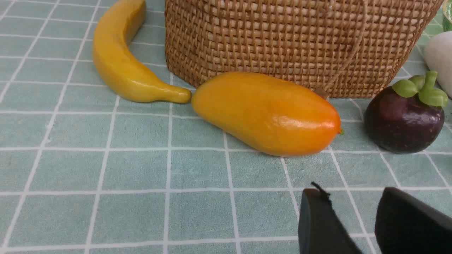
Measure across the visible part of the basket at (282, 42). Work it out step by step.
Real span ~ 23.5 cm
Opposite edges: (165, 49), (411, 49)
Apparent span = 411 - 165 = 246 px
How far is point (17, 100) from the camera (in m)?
0.28
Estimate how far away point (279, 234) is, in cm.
22.5
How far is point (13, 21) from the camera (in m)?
0.37
